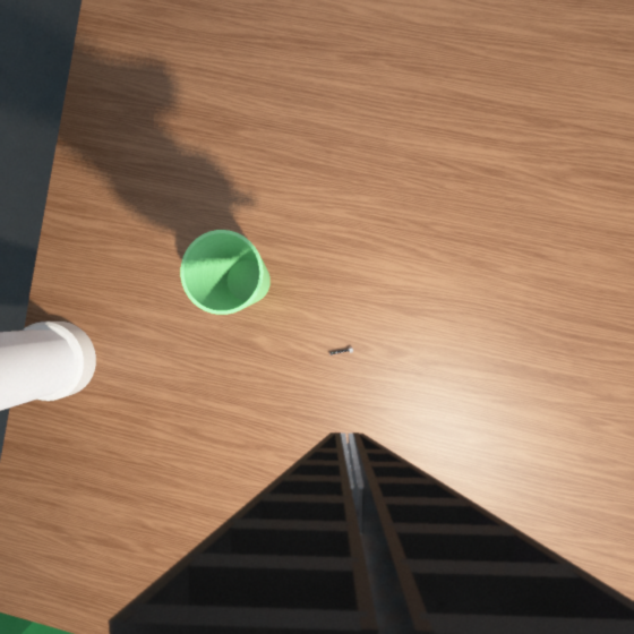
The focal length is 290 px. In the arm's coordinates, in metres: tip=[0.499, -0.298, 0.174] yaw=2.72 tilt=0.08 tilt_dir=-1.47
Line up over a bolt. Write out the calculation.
Bolt: pixel (350, 349)
Where the gripper would land: (337, 357)
Error right in the picture: about 0.014 m
Error up in the picture: about 0.011 m
Picture right, in the arm's axes = (cos(yaw), sin(yaw)) = (cos(2.72), sin(2.72)) = (-0.912, 0.409)
Picture up, in the arm's axes = (-sin(yaw), cos(yaw)) = (-0.409, -0.912)
Move = error right * picture right + error up * picture up = 0.014 * (-0.912, 0.409) + 0.011 * (-0.409, -0.912) = (-0.017, -0.004) m
New position = tip + move = (0.499, -0.298) + (-0.017, -0.004) = (0.482, -0.302) m
Length of the move = sqrt((-0.017)^2 + (-0.004)^2) = 0.017 m
Lined up before moving (within 0.02 m)? 0.017 < 0.02, so yes
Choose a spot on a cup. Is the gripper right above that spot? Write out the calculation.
Cup: pixel (223, 273)
Where the gripper would land: (337, 357)
Error right in the picture: about -0.128 m
Error up in the picture: about 0.092 m
Picture right, in the arm's axes = (cos(yaw), sin(yaw)) = (cos(2.72), sin(2.72)) = (-0.912, 0.409)
Picture up, in the arm's axes = (-sin(yaw), cos(yaw)) = (-0.409, -0.912)
Move = error right * picture right + error up * picture up = -0.128 * (-0.912, 0.409) + 0.092 * (-0.409, -0.912) = (0.079, -0.136) m
New position = tip + move = (0.499, -0.298) + (0.079, -0.136) = (0.578, -0.434) m
Length of the move = sqrt(0.079^2 + (-0.136)^2) = 0.157 m
Lined up (within 0.02 m)? 0.157 >= 0.02, so no
